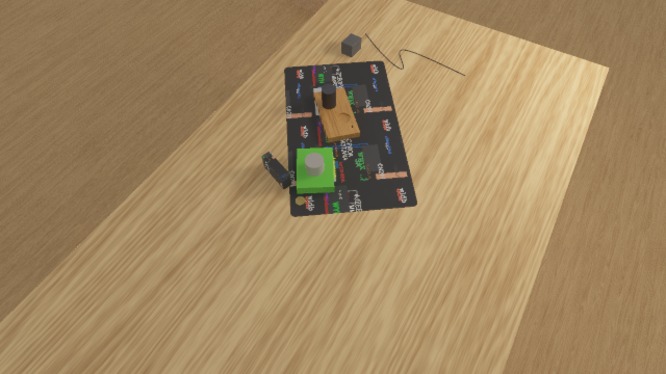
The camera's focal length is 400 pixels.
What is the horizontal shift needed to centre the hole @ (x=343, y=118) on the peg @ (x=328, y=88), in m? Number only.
0.065
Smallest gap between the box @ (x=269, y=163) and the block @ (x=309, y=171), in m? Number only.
0.014
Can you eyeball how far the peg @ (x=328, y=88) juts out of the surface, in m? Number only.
0.059
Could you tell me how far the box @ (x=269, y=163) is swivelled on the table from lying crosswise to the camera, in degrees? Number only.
51
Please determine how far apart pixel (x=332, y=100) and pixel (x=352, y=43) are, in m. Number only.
0.257
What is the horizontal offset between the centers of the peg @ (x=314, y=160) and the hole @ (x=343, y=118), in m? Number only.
0.190
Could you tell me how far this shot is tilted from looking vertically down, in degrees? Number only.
32
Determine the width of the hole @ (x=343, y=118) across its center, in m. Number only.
0.039
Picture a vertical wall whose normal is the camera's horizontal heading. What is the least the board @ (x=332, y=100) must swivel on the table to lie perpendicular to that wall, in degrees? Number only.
13
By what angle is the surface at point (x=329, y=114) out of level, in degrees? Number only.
1
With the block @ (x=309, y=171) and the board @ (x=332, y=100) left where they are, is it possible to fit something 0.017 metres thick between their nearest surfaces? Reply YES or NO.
YES
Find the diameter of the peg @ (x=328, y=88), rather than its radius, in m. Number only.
0.040
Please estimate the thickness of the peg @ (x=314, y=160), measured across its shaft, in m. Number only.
0.046
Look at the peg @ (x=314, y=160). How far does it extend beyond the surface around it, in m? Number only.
0.036
